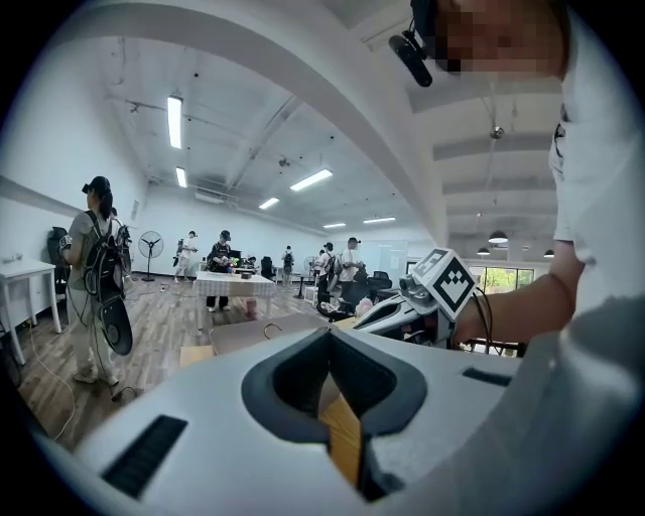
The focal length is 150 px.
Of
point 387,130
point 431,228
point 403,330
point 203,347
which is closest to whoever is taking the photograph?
point 403,330

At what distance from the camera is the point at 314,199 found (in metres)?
5.712

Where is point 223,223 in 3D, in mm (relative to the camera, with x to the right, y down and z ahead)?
(-3753, -1233, 5010)

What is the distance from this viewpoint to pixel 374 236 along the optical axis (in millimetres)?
5894

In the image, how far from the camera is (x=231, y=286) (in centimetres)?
207.7

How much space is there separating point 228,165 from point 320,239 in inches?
170.80

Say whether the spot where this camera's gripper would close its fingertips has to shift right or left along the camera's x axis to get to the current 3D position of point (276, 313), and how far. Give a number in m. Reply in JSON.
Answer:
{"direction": "left", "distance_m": 1.006}

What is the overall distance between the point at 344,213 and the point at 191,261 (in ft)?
19.969

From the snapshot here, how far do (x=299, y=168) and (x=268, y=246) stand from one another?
136.83 inches

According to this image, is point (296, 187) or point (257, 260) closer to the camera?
point (296, 187)

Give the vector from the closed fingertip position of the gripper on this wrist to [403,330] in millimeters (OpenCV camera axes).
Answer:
(103, 50, 77)

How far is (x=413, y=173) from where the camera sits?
1.523 metres

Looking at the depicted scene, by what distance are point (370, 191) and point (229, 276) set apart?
4701mm

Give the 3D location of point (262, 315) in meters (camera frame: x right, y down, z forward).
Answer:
(-1.225, 1.196, 2.804)

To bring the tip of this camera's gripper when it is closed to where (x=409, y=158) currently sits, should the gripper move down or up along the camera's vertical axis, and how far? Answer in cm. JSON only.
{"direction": "up", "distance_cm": 117.0}

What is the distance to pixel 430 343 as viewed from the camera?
172mm

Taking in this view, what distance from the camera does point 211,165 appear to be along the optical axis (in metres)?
3.296

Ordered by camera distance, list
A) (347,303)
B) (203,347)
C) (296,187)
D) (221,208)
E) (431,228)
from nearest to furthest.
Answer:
1. (203,347)
2. (347,303)
3. (431,228)
4. (296,187)
5. (221,208)

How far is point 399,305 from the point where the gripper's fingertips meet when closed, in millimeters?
149

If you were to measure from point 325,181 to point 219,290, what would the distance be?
4082 millimetres

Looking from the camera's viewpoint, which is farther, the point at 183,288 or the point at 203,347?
the point at 183,288

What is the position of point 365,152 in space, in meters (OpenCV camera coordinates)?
(0.359, -0.899, 1.147)

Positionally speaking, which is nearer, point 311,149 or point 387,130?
point 387,130

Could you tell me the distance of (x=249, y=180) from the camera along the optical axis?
4.479 meters

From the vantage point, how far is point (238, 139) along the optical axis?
248.2 centimetres

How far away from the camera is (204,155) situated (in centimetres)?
281.8

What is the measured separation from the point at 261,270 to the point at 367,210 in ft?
16.253
